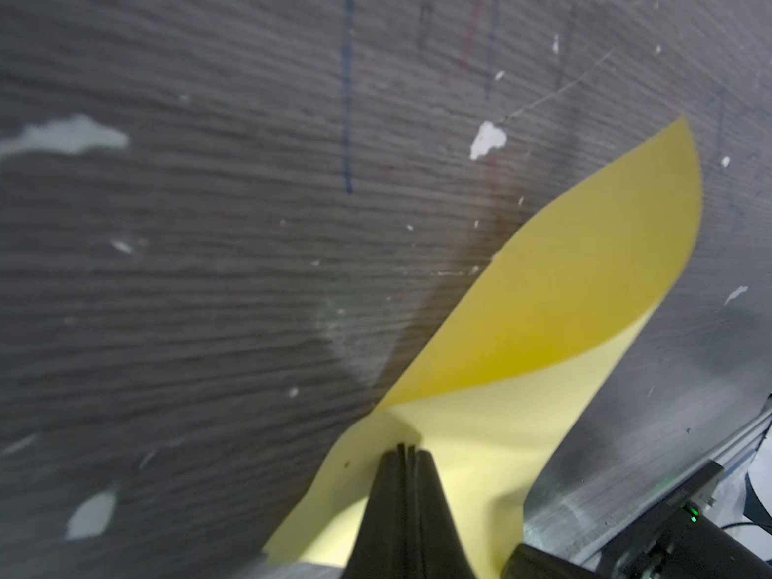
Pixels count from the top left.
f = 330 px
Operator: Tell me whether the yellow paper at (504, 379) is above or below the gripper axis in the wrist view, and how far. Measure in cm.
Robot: 2.2 cm up
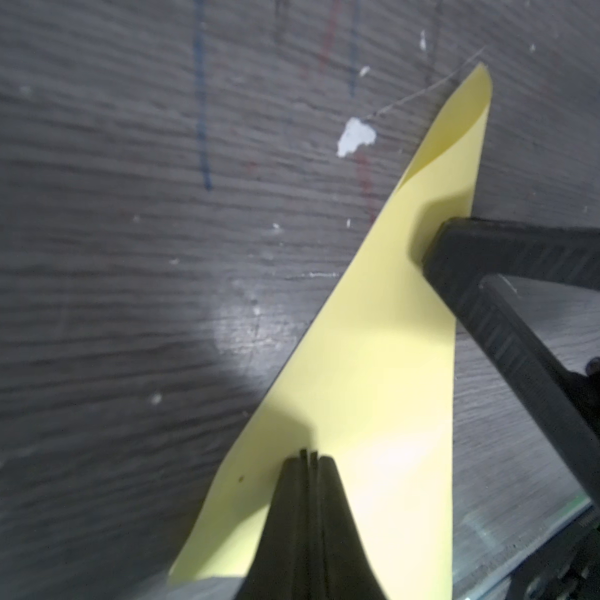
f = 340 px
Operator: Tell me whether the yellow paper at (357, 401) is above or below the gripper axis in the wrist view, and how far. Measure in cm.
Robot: 1.8 cm up
